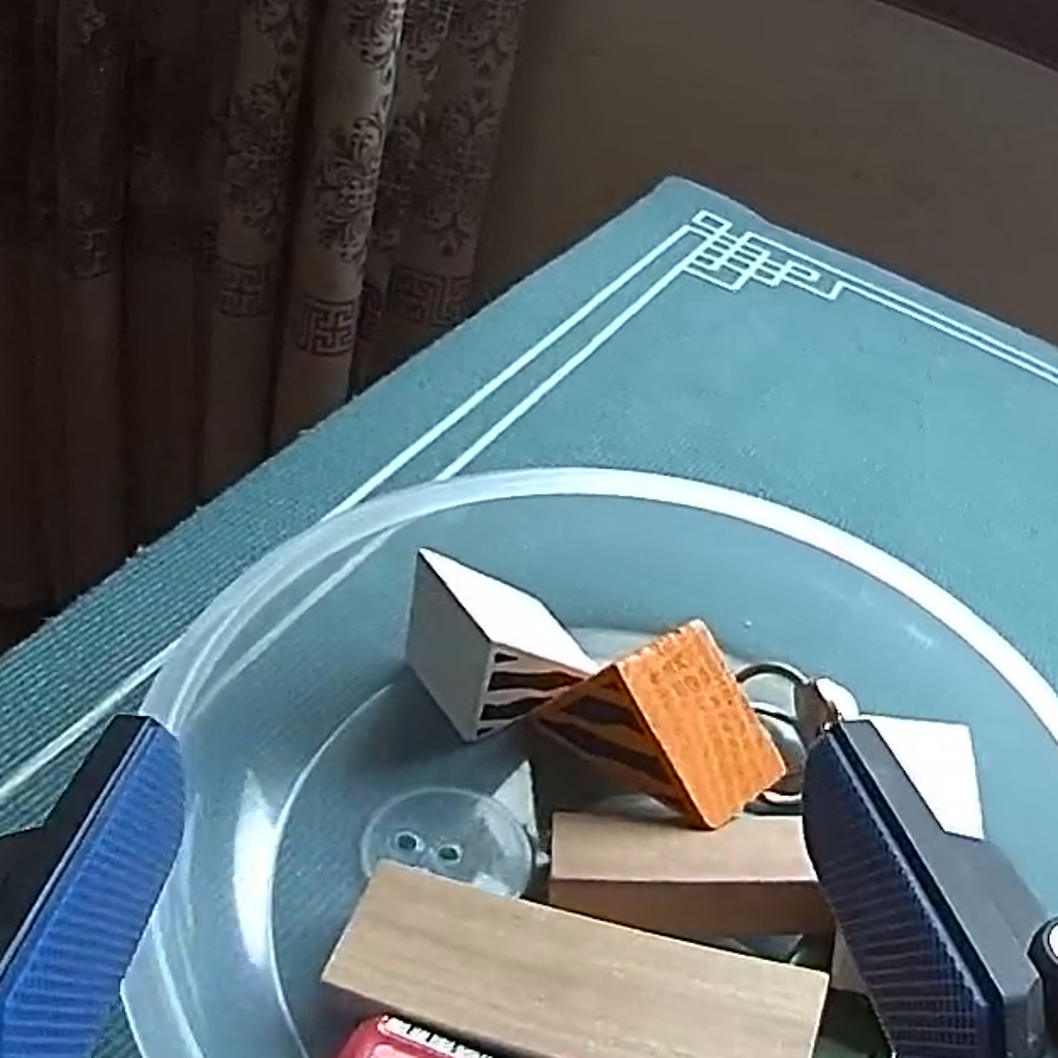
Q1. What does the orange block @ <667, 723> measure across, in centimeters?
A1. About 3.5 centimeters

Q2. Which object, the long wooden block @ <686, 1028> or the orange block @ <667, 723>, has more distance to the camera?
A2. The orange block

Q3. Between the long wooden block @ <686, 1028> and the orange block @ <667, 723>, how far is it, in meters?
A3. About 0.069 meters

